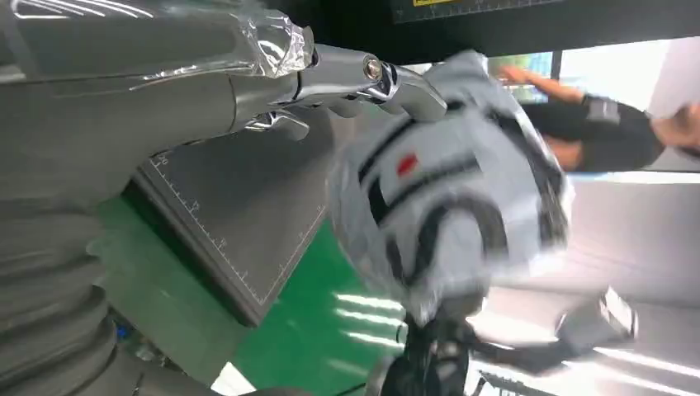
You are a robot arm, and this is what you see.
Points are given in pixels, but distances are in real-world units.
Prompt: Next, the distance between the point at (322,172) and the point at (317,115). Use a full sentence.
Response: The distance from the point at (322,172) to the point at (317,115) is 7.7 centimetres.

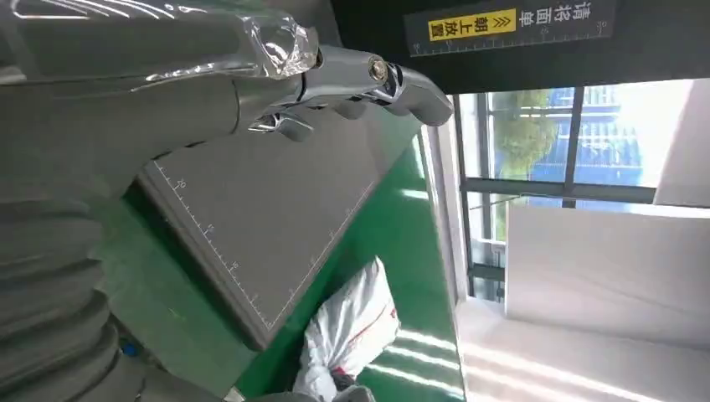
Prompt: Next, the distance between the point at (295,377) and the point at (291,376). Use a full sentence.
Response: The distance from the point at (295,377) to the point at (291,376) is 0.8 centimetres.

